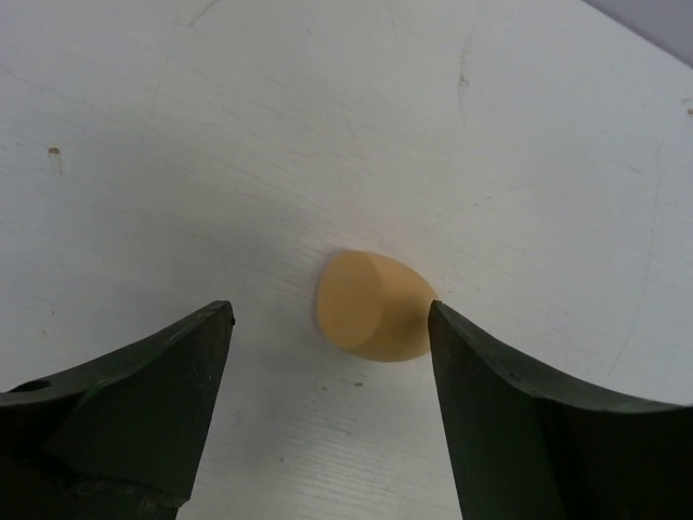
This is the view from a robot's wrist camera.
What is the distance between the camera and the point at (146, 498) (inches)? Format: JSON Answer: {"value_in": 3.5}
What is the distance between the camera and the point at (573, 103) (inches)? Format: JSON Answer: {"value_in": 8.2}
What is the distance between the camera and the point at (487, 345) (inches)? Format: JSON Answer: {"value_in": 4.1}
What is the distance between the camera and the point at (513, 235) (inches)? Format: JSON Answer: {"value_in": 8.0}
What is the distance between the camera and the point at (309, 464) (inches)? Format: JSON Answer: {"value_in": 7.2}
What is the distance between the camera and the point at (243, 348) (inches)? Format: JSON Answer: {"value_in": 6.9}
